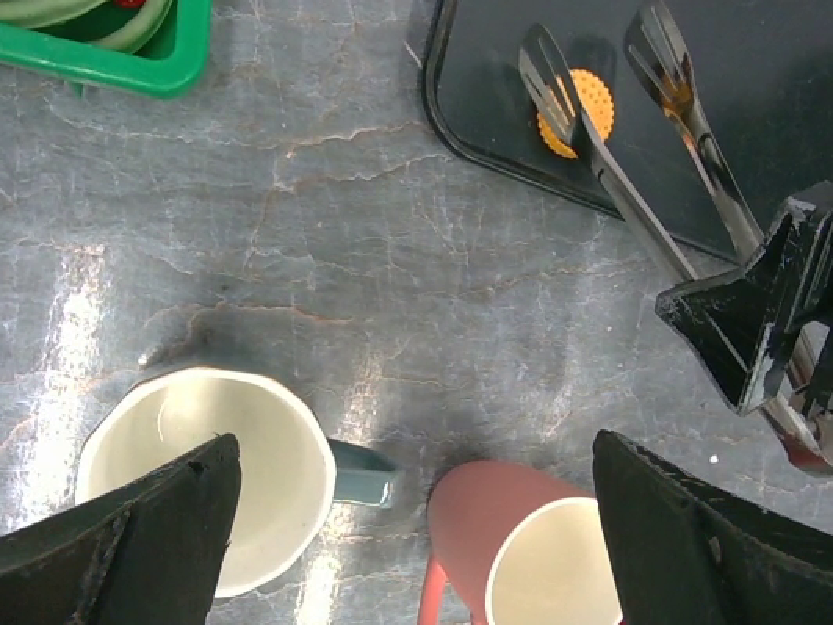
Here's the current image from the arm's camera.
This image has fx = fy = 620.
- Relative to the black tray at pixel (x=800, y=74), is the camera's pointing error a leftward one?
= yes
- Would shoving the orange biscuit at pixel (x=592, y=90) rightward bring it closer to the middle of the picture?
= no
